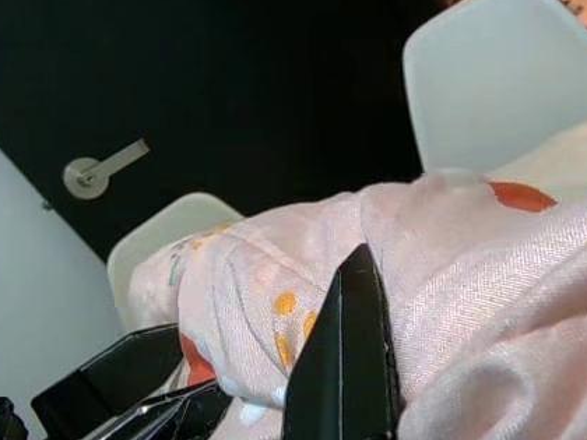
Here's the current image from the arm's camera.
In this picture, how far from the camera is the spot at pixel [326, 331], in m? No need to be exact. Estimated at 0.08 m.
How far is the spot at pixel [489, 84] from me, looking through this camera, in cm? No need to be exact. 88 cm from the camera.
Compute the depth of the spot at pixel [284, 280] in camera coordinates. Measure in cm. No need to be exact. Somewhere near 13 cm.
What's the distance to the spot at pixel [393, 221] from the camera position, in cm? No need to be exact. Close to 11 cm.
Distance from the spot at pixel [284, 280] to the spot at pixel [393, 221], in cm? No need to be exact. Best guess: 3 cm.
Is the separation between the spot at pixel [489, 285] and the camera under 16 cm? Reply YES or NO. YES
